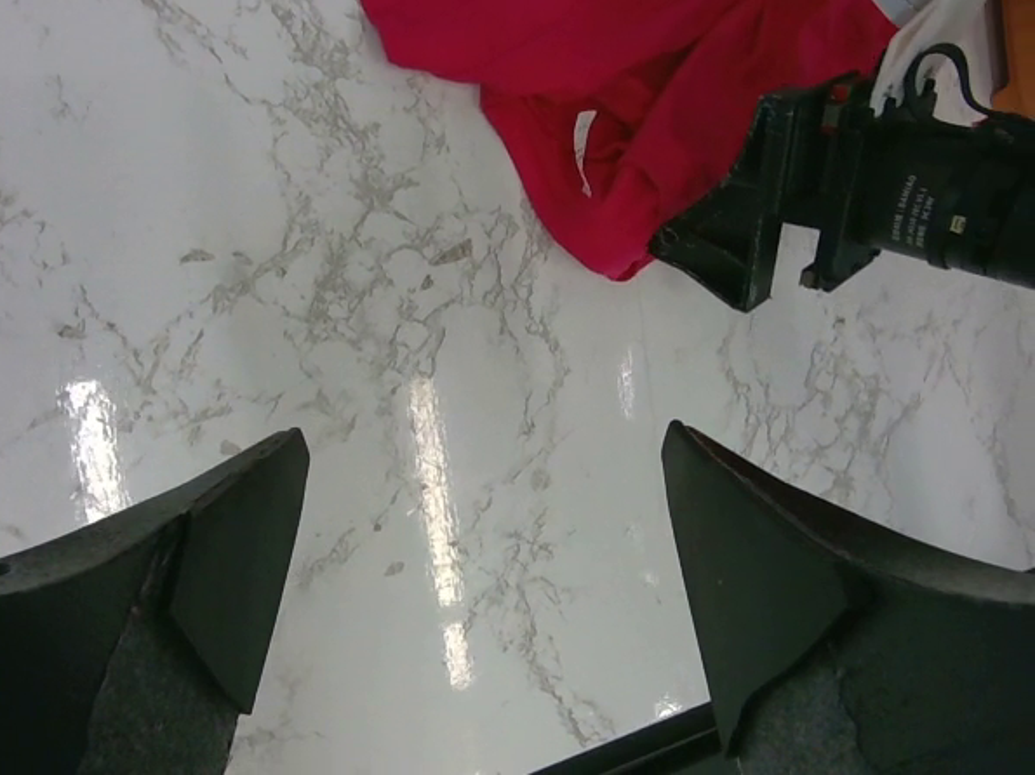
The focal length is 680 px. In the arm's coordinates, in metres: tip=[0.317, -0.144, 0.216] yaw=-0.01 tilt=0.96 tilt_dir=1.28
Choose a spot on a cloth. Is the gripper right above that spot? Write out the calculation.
Cloth: pixel (661, 37)
Spot straight below the gripper: (335, 407)
Offset right in the image ~ 0.172 m
Offset up in the image ~ 0.203 m
Image right, in the arm's axes = (cos(yaw), sin(yaw)) = (cos(-0.01), sin(-0.01)) = (1.000, -0.010)
Image up, in the arm's axes = (-sin(yaw), cos(yaw)) = (0.010, 1.000)
Move = offset right * image right + offset up * image up = 0.172 * (1.000, -0.010) + 0.203 * (0.010, 1.000) = (0.174, 0.201) m
Target = tip + move = (0.317, -0.144) + (0.174, 0.201) = (0.491, 0.057) m
Distance to move = sqrt(0.174**2 + 0.201**2) = 0.266 m
Lined up (within 0.02 m)? 0.266 >= 0.02, so no
